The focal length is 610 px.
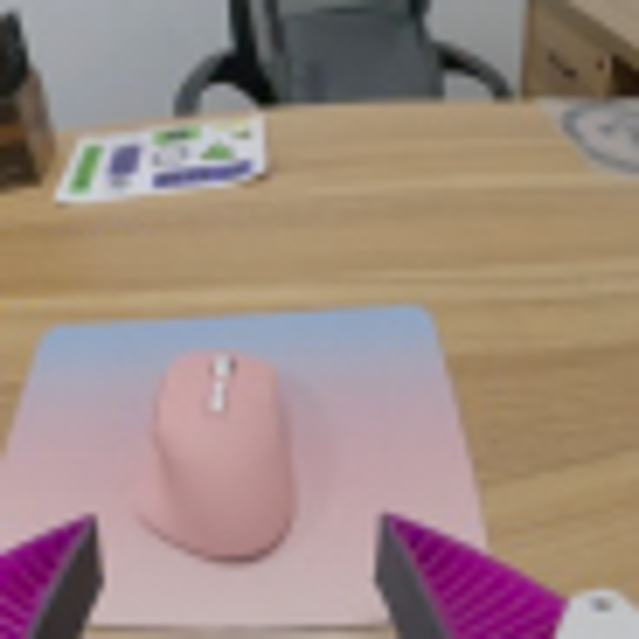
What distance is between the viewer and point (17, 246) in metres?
0.476

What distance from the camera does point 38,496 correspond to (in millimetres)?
298

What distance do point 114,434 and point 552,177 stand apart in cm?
43.8

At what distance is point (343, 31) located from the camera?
1.086 m

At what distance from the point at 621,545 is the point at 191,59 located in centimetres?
172.8

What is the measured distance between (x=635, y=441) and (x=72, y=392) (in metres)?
0.343

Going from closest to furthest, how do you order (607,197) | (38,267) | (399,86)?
(38,267)
(607,197)
(399,86)

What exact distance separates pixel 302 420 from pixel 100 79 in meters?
1.666

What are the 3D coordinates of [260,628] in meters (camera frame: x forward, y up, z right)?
(0.250, -0.141, -0.022)

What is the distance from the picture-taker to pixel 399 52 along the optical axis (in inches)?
43.51

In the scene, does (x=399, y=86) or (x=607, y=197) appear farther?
(x=399, y=86)

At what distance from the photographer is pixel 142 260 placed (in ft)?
1.489

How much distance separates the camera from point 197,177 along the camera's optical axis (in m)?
0.543

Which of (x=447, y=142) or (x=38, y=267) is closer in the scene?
(x=38, y=267)

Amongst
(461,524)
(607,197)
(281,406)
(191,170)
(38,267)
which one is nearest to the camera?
(461,524)

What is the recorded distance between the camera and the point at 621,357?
36.5cm

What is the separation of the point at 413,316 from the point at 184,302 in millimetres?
157

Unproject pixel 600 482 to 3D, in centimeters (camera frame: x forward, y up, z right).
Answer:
(30.1, -9.0, 15.8)

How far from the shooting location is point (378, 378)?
0.358 meters

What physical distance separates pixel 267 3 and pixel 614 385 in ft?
3.436

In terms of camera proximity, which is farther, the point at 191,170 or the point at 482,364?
the point at 191,170

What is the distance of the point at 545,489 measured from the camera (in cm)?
30.1

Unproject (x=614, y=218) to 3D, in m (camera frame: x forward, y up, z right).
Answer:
(0.480, 0.083, 0.261)
